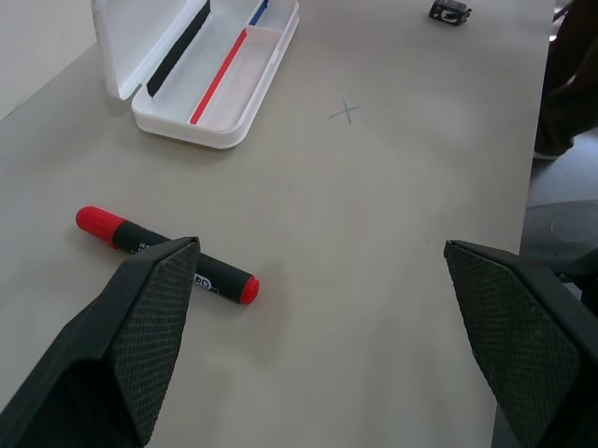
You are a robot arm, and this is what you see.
Input: Tell me the distance from the viewpoint to the spot at pixel [363, 122].
Output: That's 26.8 cm.
Input: Assess if the spot at pixel [92, 219] is at a larger distance from the camera than the spot at pixel [154, 41]. True or false?
Output: false
Input: which of the spot at pixel [218, 83] and the spot at pixel [553, 254] does the camera see from farther away
Output: My answer is the spot at pixel [553, 254].
Input: What is the distance between the camera and the spot at pixel [162, 107]?
Output: It's roughly 27.2 cm from the lens.
